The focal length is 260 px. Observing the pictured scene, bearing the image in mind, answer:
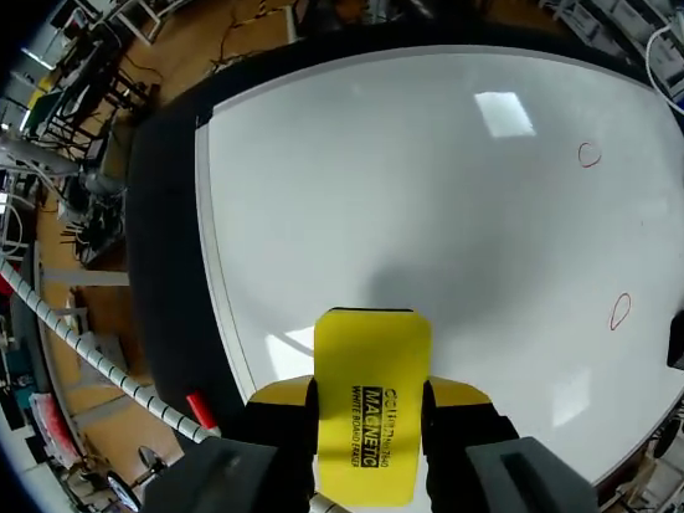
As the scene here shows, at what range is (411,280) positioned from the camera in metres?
0.179

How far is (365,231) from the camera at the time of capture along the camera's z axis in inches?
7.36

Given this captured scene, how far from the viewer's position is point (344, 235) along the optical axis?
0.189 metres

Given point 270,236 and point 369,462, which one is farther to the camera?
point 270,236

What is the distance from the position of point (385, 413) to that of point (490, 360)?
121 millimetres

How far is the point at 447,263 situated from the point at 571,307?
12.5 cm

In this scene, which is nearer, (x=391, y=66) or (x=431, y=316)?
(x=431, y=316)

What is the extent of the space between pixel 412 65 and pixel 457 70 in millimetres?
45

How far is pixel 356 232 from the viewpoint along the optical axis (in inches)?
7.39

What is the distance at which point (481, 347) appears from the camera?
0.545 ft

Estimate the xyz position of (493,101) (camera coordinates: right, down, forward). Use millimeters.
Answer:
(136, -148, 182)

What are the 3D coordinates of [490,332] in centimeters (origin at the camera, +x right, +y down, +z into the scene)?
(11.0, 5.6, 16.6)

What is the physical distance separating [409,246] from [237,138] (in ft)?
0.595

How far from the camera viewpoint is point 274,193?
20.1 centimetres

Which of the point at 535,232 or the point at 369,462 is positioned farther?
the point at 535,232

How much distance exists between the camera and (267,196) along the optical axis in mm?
201

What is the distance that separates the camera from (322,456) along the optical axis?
3.57 inches

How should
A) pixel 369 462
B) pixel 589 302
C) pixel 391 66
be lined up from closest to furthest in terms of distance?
pixel 369 462, pixel 589 302, pixel 391 66

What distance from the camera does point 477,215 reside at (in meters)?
0.176

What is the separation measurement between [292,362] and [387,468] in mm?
115

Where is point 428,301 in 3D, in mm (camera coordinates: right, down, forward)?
(61, 31, 176)

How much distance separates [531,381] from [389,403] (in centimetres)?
15.7

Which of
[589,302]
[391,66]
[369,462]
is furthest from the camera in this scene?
[391,66]
